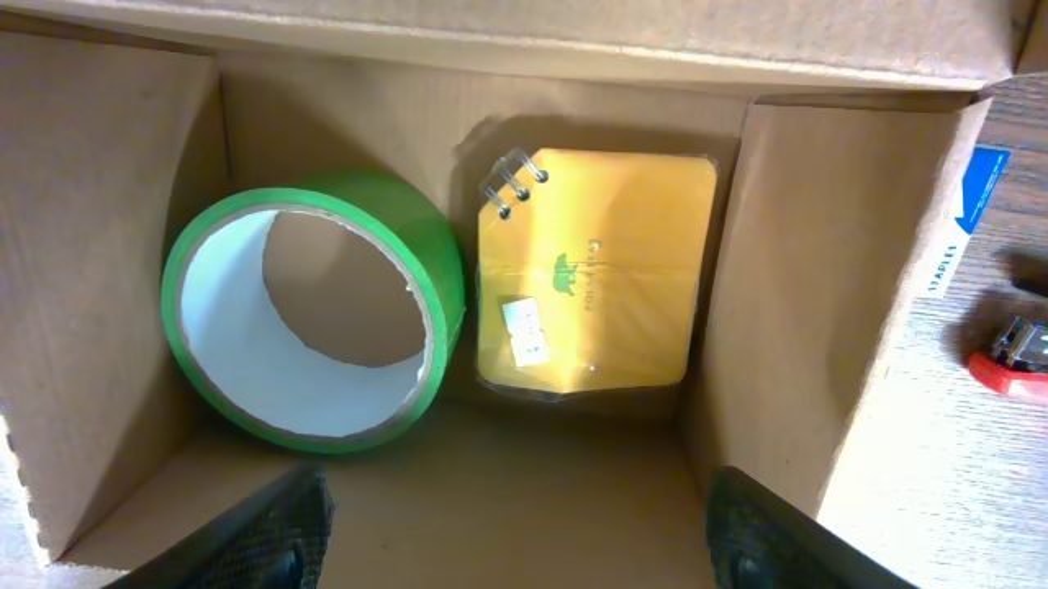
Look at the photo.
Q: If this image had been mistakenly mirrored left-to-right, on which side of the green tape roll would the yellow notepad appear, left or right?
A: left
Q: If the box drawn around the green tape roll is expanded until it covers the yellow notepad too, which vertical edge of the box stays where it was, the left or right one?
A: left
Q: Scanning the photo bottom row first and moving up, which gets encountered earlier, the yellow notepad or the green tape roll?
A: the green tape roll
